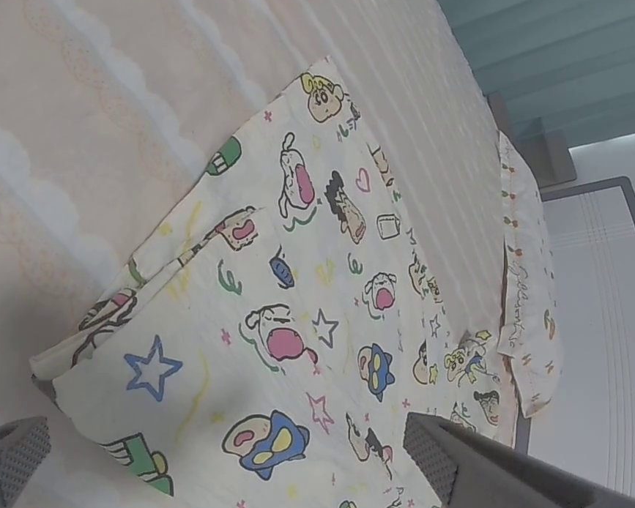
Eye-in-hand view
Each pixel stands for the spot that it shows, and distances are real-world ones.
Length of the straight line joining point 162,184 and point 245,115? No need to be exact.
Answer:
3 in
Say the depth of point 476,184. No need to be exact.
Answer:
31 in
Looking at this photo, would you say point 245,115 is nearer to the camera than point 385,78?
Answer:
Yes
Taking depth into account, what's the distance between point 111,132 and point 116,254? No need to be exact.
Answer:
2 in
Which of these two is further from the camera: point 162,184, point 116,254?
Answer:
Point 162,184
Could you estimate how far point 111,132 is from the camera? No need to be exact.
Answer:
6 in
